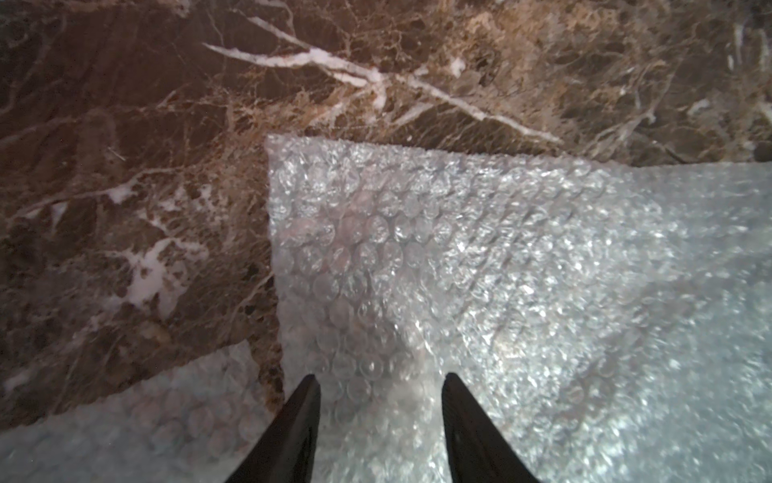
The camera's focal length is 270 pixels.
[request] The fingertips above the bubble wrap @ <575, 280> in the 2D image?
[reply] no
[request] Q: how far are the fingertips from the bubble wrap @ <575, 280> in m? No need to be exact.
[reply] 0.10 metres
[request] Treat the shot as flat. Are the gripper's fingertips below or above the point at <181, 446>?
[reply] above
